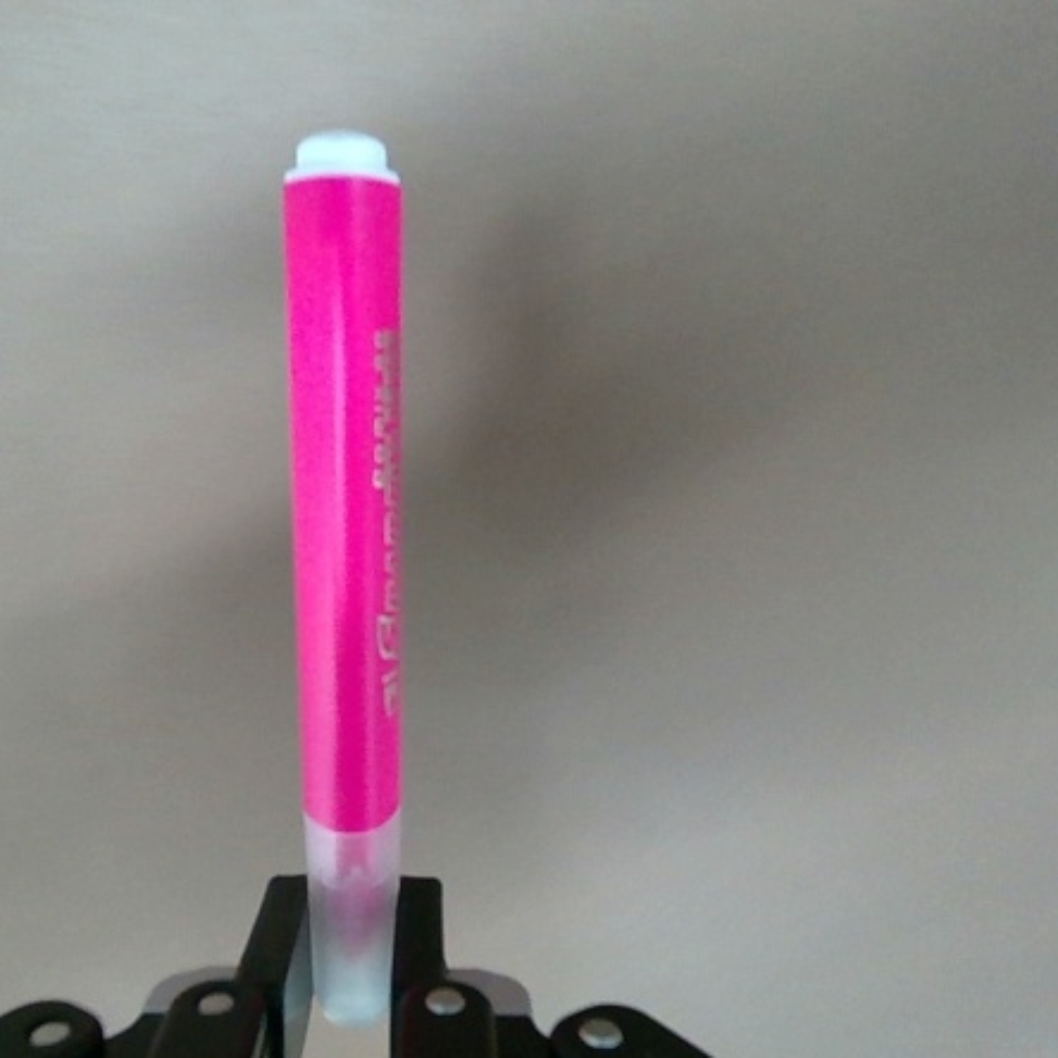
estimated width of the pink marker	0.014 metres
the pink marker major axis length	0.126 metres
